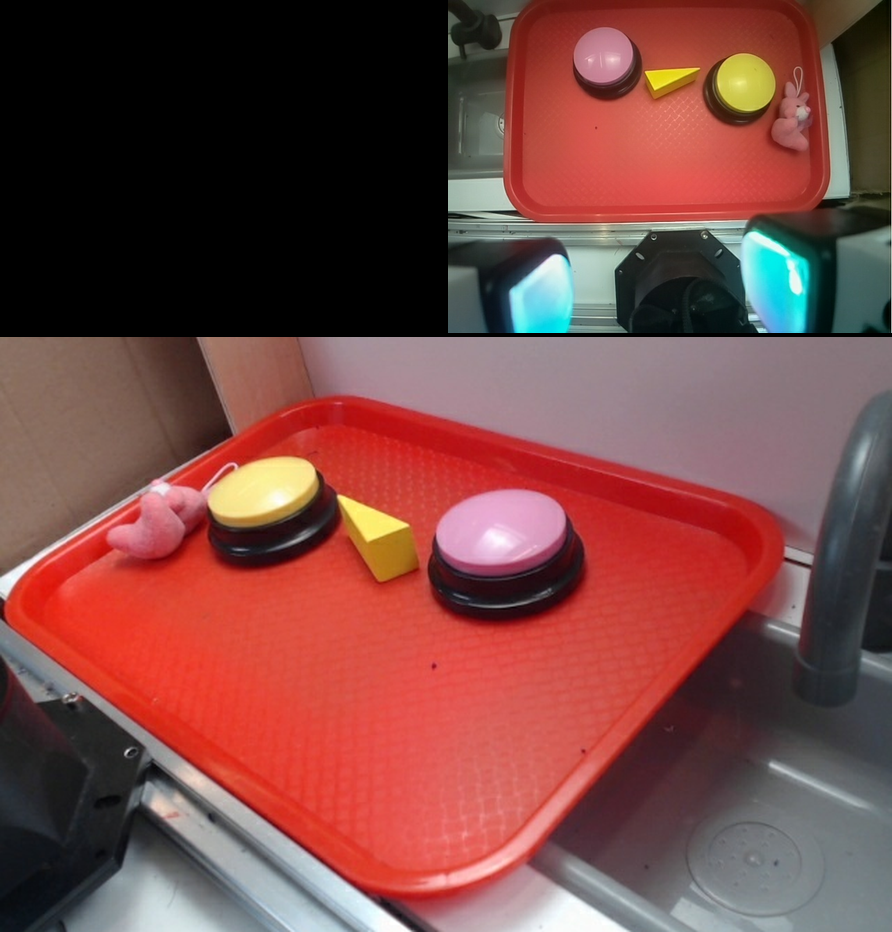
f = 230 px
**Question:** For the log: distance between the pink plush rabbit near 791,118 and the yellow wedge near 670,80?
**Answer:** 0.155 m

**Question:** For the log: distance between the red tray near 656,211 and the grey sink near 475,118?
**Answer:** 0.269 m

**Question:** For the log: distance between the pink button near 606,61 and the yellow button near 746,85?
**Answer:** 0.164 m

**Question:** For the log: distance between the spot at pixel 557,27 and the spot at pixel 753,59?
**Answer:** 0.258 m

